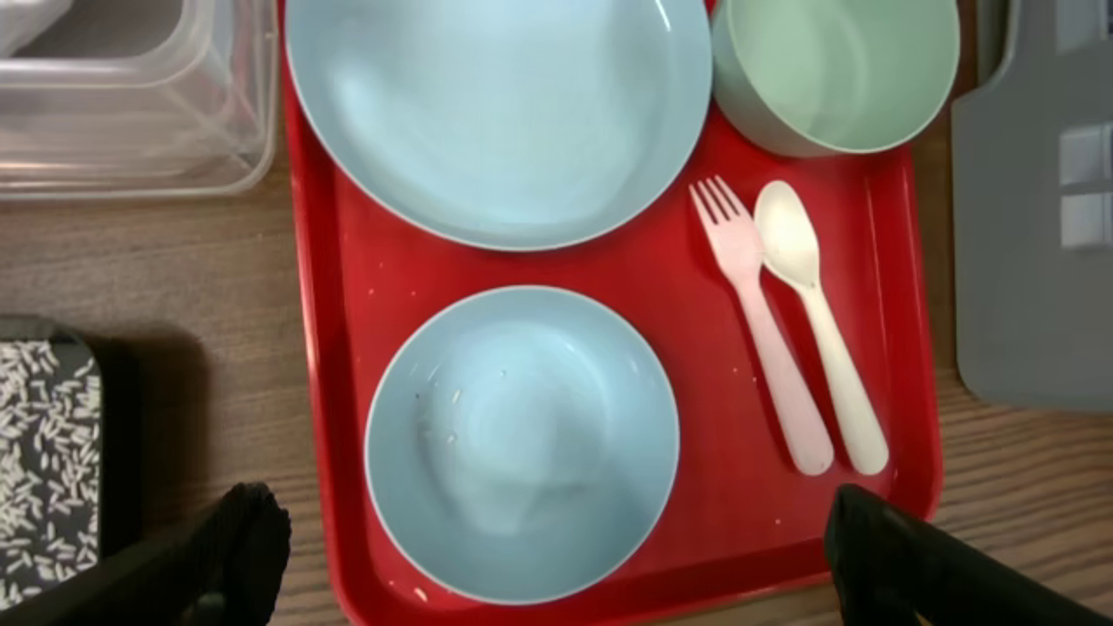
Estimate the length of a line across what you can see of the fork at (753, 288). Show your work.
Physical size ≈ 15.6 cm
Edge pixels: (712, 180), (823, 471)
Size in pixels = √((823 − 712)² + (471 − 180)²) = 311 px
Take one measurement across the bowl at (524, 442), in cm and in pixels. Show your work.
Physical size ≈ 11.9 cm
Edge pixels: (366, 446), (677, 446)
Size in pixels = 677 − 366 = 311 px
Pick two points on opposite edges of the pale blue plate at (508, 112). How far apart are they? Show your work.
Physical size ≈ 17.0 cm
Edge pixels: (313, 125), (701, 125)
Size in pixels = 701 − 313 = 388 px
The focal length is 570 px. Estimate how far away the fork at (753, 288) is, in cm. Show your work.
Depth = focal length × physical size / size in pixels = 570 × 15.6 / 311 = 28.6 cm
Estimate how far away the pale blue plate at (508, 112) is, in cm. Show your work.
Depth = focal length × physical size / size in pixels = 570 × 17.0 / 388 = 25.0 cm
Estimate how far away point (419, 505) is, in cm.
23.1
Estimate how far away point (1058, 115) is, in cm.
26.7
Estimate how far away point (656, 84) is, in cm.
27.4
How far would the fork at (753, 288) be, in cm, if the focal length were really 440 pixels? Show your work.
Depth = focal length × physical size / size in pixels = 440 × 15.6 / 311 = 22.1 cm
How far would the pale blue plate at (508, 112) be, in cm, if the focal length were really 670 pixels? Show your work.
Depth = focal length × physical size / size in pixels = 670 × 17.0 / 388 = 29.4 cm
